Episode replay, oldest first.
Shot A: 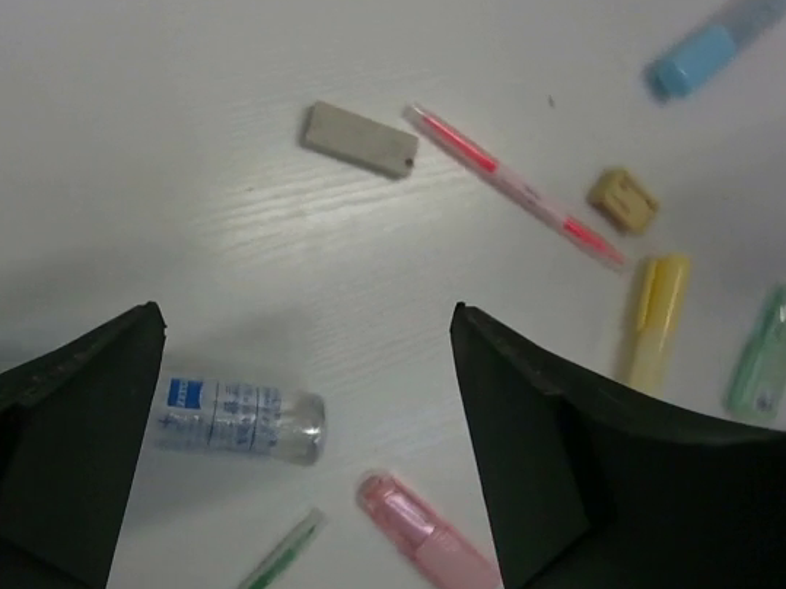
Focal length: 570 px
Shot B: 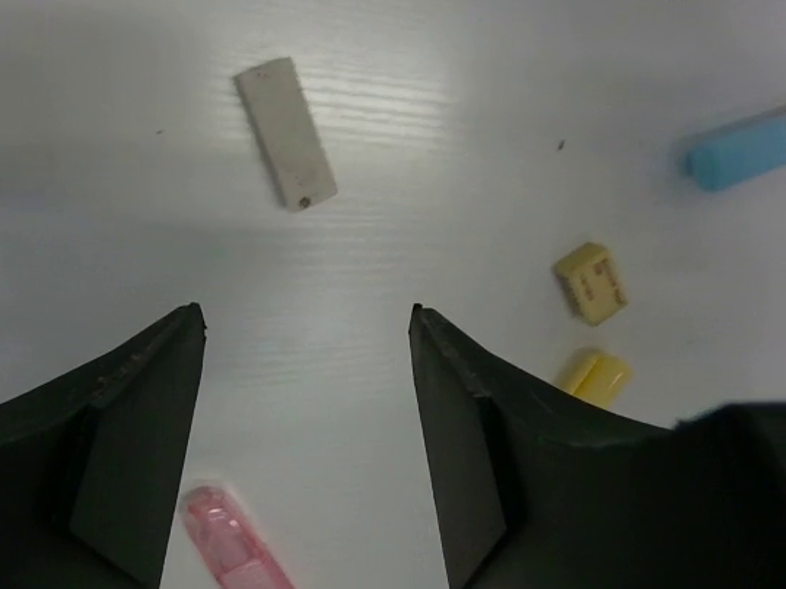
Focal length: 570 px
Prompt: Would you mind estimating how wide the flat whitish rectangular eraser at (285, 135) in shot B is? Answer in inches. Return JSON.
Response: {"value_in": 0.9}

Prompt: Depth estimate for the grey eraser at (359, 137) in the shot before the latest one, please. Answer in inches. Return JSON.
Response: {"value_in": 10.9}

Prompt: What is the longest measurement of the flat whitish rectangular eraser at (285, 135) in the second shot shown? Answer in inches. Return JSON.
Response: {"value_in": 2.2}

